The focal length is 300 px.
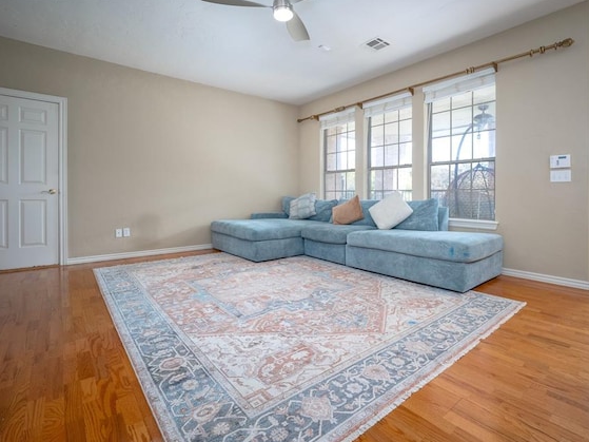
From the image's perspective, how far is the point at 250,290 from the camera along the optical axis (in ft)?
9.31

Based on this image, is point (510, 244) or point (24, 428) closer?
point (24, 428)

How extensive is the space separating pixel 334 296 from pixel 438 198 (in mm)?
2329

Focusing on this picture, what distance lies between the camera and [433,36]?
3.37 meters

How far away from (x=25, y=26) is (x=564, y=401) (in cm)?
540

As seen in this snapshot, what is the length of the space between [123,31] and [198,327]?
11.0 feet

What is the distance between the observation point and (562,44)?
2770 millimetres

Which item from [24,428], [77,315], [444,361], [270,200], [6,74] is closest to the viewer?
[24,428]

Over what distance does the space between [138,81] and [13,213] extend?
2312 millimetres

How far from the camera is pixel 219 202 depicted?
17.4ft

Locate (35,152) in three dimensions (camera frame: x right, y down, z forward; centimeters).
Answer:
(-314, -83, 388)

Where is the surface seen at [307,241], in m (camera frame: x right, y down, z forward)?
(0.19, 0.29, 4.42)

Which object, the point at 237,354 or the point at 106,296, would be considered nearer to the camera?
the point at 237,354

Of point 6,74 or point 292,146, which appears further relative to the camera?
point 292,146

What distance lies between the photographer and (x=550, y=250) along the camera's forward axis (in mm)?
2946

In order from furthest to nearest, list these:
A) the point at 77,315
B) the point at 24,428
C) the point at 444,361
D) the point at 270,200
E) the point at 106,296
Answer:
the point at 270,200
the point at 106,296
the point at 77,315
the point at 444,361
the point at 24,428

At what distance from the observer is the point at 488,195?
3509 millimetres

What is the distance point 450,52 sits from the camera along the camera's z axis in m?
3.66

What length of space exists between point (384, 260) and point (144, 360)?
2.39 metres

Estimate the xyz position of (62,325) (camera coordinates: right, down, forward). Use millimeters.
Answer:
(-1573, 711, 2166)

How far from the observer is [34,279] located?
3399 millimetres

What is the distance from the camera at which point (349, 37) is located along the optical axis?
3448 millimetres

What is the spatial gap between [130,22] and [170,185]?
2177 millimetres
